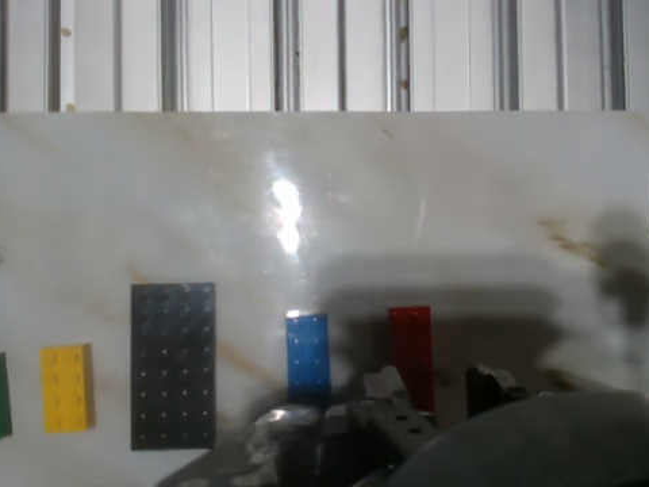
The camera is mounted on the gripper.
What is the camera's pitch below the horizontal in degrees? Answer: 86°
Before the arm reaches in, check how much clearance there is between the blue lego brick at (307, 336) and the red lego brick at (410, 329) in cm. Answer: 2.4 centimetres
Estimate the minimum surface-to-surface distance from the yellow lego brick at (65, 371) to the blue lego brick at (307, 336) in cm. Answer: 7.4 centimetres
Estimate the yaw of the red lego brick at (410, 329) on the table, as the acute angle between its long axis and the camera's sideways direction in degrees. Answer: 86°
